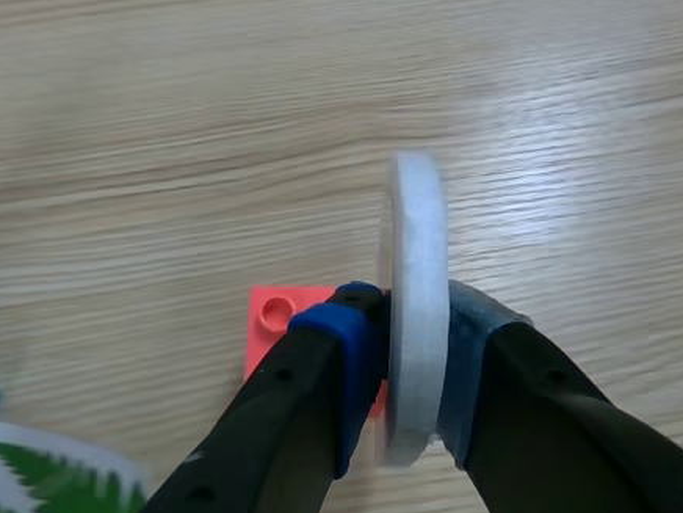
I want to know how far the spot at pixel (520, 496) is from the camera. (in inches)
4.3in
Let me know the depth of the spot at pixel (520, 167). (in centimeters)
20.9cm
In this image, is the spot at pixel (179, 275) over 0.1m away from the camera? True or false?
True
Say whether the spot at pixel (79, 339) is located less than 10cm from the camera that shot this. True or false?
False
